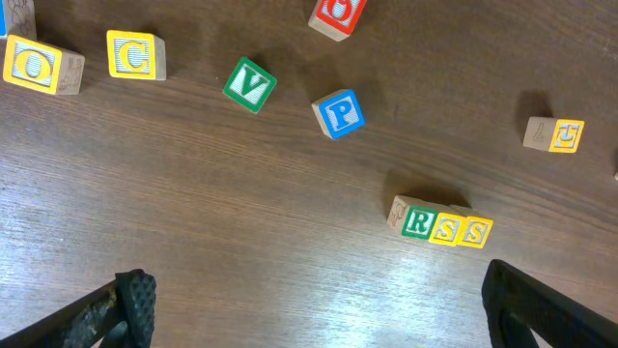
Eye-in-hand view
[INFO] estimated 3D distance, pixel (187, 331) to pixel (232, 88): 24 cm
[INFO] pixel (85, 124) / pixel (520, 93) distance: 39 cm
[INFO] depth of pixel (375, 71): 27 cm
[INFO] pixel (520, 93) compared to pixel (85, 42), nearer: pixel (85, 42)
[INFO] estimated depth of pixel (85, 124): 24 cm
[INFO] farther from viewpoint pixel (232, 88) vs pixel (339, 199): pixel (339, 199)
[INFO] range to pixel (187, 331): 31 cm
[INFO] distance between pixel (339, 199) and pixel (85, 42): 24 cm
